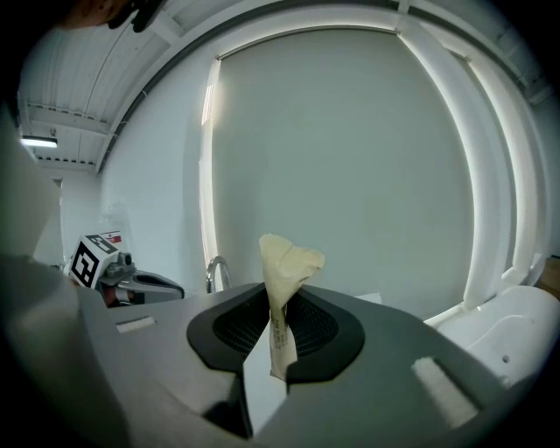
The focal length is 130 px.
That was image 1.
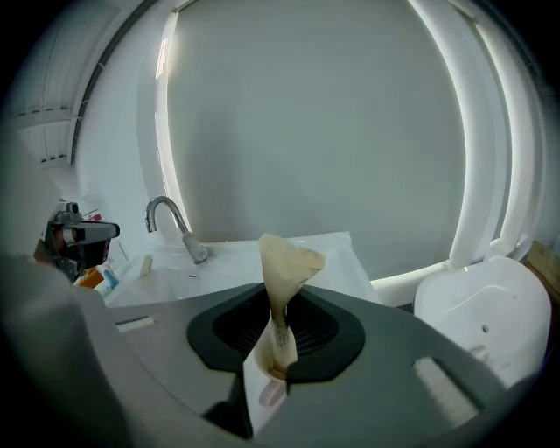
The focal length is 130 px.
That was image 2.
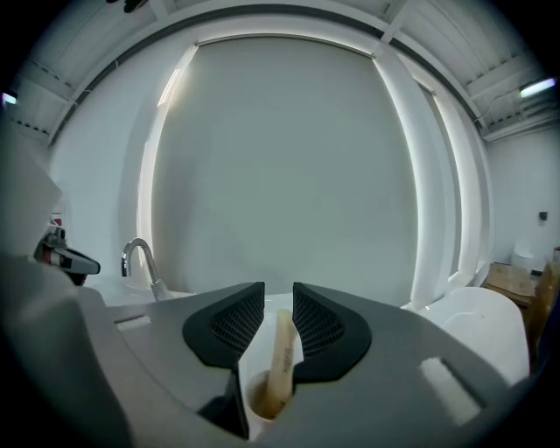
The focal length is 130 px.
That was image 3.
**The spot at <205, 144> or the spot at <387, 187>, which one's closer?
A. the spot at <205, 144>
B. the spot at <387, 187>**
A. the spot at <205, 144>

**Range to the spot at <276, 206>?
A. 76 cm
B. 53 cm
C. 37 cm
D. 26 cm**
B. 53 cm

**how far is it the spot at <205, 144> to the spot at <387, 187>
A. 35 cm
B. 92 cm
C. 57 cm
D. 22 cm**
B. 92 cm

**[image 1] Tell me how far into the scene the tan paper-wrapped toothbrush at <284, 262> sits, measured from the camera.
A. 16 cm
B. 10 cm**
B. 10 cm

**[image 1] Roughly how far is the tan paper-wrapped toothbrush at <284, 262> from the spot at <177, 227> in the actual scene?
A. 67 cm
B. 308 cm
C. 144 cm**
A. 67 cm

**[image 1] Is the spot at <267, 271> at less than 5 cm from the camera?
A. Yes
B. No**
B. No

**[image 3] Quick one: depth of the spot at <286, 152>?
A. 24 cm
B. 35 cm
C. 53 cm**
C. 53 cm

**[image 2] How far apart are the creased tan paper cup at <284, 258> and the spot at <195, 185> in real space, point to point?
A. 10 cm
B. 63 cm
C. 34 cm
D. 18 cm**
B. 63 cm

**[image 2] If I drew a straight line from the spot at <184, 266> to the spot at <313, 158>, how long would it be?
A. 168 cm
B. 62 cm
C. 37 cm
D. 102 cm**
B. 62 cm

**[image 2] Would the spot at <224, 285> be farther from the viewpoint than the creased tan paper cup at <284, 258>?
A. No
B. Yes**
B. Yes

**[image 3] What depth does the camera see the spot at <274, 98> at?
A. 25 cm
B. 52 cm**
B. 52 cm

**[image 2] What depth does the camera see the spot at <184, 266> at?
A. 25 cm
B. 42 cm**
B. 42 cm

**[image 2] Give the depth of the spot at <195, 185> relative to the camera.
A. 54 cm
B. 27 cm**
A. 54 cm

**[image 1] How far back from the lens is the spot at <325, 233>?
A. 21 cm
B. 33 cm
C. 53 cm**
C. 53 cm

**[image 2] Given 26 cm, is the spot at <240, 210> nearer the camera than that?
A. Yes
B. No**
B. No

